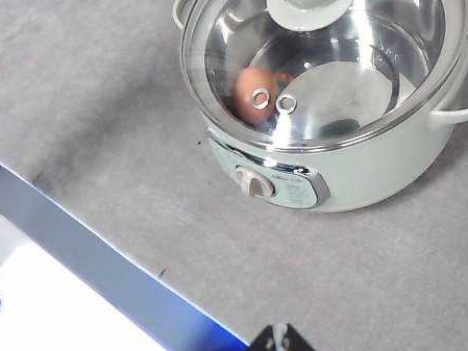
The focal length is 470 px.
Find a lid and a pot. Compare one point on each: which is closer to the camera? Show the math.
Lid: at (329, 61), depth ≈ 50.0 cm
Pot: at (354, 164), depth ≈ 37.2 cm
Comparison: 37.2 < 50.0
Closer: pot
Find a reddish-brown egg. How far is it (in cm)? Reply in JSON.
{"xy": [253, 86], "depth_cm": 47.0}
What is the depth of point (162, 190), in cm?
53.7
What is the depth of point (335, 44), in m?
0.489
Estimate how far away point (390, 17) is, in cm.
44.6
